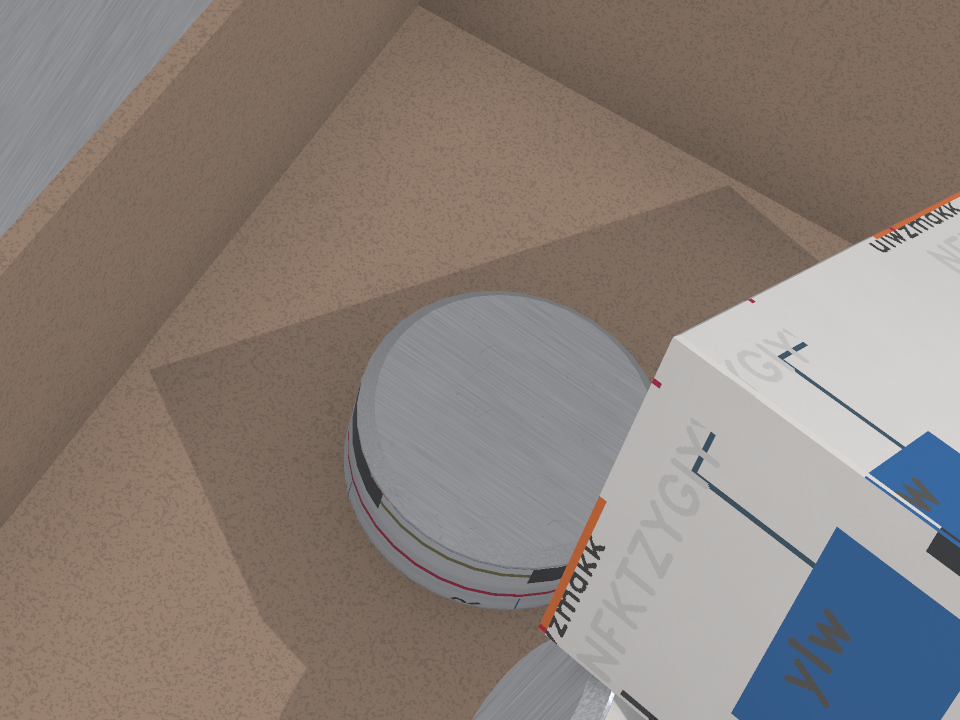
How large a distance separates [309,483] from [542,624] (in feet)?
0.439

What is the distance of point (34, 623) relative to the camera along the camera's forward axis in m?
0.485

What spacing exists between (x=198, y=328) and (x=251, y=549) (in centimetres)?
7.1

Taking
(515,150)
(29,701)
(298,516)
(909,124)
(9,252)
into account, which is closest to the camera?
(9,252)

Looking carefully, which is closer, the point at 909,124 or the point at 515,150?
the point at 909,124

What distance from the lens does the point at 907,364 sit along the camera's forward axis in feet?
1.240

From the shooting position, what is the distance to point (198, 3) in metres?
0.606

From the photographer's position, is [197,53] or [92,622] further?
[92,622]

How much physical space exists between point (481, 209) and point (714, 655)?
0.235 m

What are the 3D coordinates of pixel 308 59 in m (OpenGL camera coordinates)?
(-0.048, 0.085, -0.533)

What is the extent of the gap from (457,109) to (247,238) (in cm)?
8.6

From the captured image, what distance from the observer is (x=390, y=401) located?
1.637 ft

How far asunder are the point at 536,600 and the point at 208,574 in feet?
0.287

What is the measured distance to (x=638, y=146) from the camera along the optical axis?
607 mm

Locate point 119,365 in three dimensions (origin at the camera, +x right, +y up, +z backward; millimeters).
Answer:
(-99, -2, -519)

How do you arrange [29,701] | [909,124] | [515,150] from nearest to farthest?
1. [29,701]
2. [909,124]
3. [515,150]

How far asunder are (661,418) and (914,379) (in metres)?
0.052

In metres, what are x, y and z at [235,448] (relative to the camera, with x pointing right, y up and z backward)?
(-0.068, -0.024, -0.522)

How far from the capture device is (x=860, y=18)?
0.535 meters

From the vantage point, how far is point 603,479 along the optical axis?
0.499m

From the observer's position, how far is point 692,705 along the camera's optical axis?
1.260 feet

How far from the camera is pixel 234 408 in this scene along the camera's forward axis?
0.529m

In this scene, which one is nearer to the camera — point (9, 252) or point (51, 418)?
point (9, 252)
